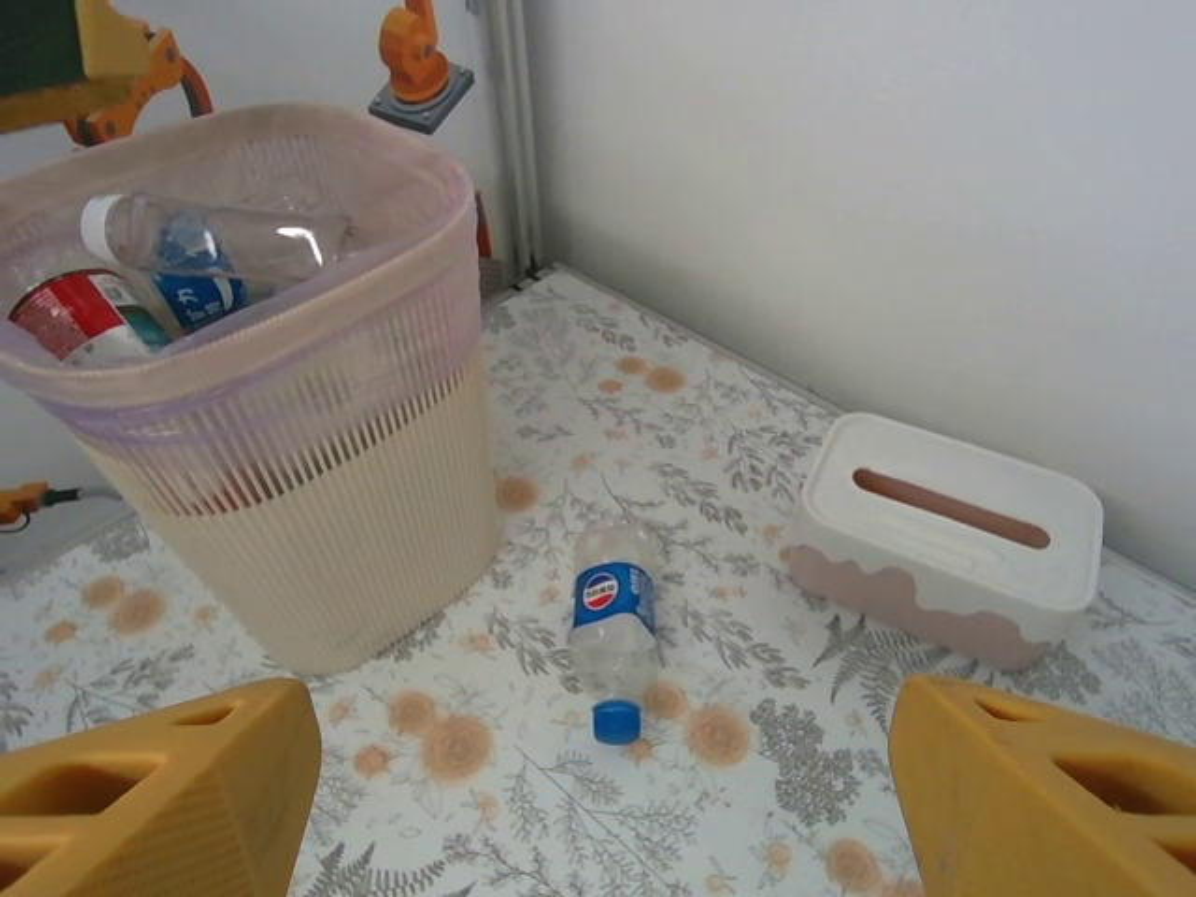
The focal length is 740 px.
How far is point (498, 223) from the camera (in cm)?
87.6
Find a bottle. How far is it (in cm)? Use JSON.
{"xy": [612, 640], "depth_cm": 48.0}
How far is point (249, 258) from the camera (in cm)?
46.7
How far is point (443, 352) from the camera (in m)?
0.403
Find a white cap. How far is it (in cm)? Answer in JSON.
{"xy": [94, 223], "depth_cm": 44.1}
